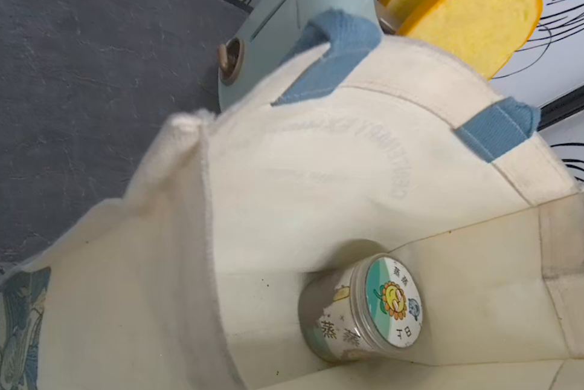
If someone blew on the cream canvas bag at <428, 147> from the side facing away from the middle of the photo, which way would it drift in the image, right or left? -> left
Would the cream canvas bag at <428, 147> be on the left or right hand side of a person facing the camera head-on? -> left
